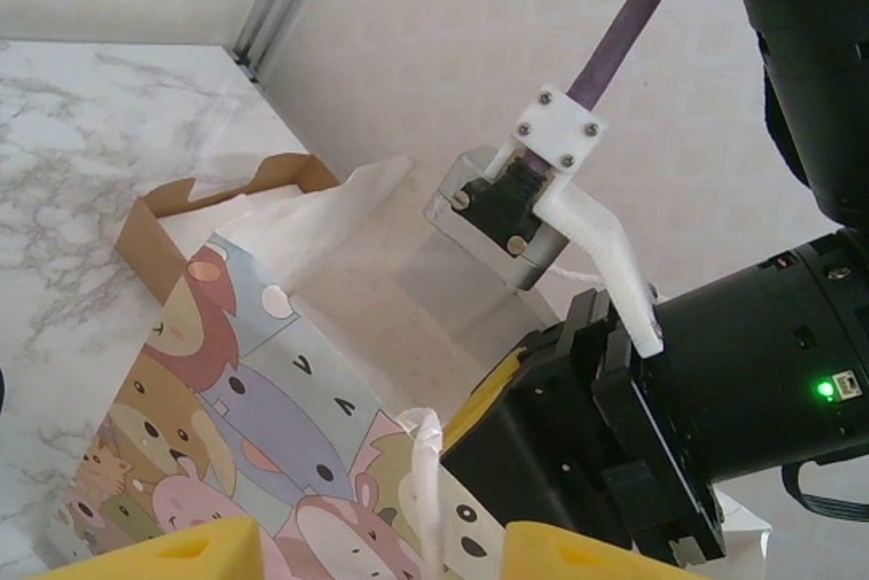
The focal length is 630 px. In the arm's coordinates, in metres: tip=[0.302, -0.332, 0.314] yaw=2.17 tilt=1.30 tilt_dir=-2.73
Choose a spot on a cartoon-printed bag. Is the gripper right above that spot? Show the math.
Cartoon-printed bag: at (240, 415)
Where the gripper would land: below the image
Gap right in the image ≈ -0.003 m
Gap up in the image ≈ 0.071 m
Image right, in the arm's axes = (cos(yaw), sin(yaw)) = (cos(2.17), sin(2.17)) = (-0.564, 0.826)
Image up, in the arm's axes = (-sin(yaw), cos(yaw)) = (-0.826, -0.564)
Move = gap right · image right + gap up · image up = -0.003 · (-0.564, 0.826) + 0.071 · (-0.826, -0.564) = (-0.057, -0.043) m
Target = tip + move = (0.302, -0.332) + (-0.057, -0.043) = (0.245, -0.375) m
Length of the move = √((-0.057)² + (-0.043)²) = 0.071 m
Lined up (within 0.02 m)? 0.071 ≥ 0.02, so no
